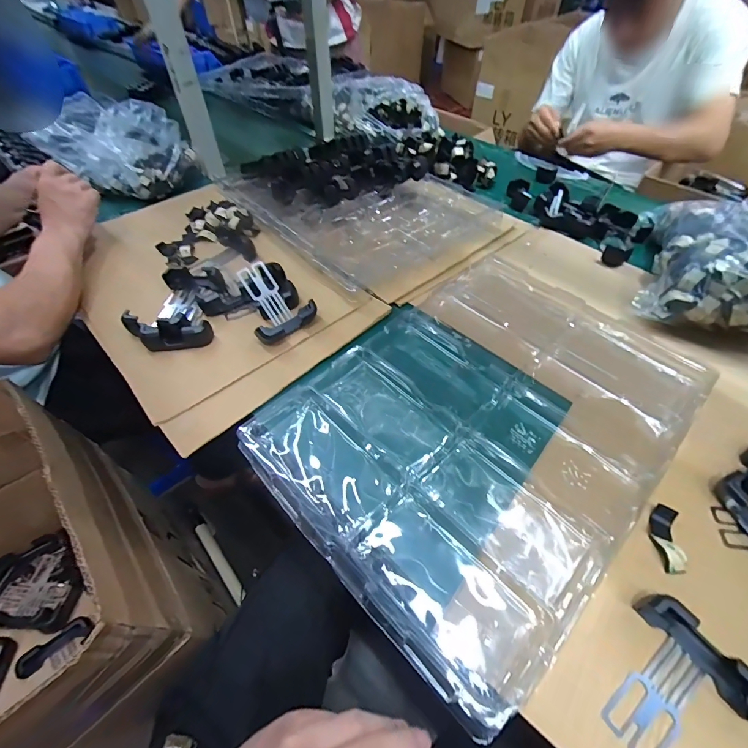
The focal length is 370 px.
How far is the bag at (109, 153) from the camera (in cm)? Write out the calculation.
Edges: (63, 104), (181, 184)
Real size ≈ 31.3 cm
Size in pixels = √((181 − 63)² + (184 − 104)²) = 143 px
Depth = focal length × real size / size in pixels = 370 × 31.3 / 143 = 81.0 cm
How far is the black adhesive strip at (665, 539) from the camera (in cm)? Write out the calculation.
Edges: (658, 503), (672, 574)
Real size ≈ 7.6 cm
Size in pixels = √((672 − 658)² + (574 − 503)²) = 72 px
Depth = focal length × real size / size in pixels = 370 × 7.6 / 72 = 39.1 cm
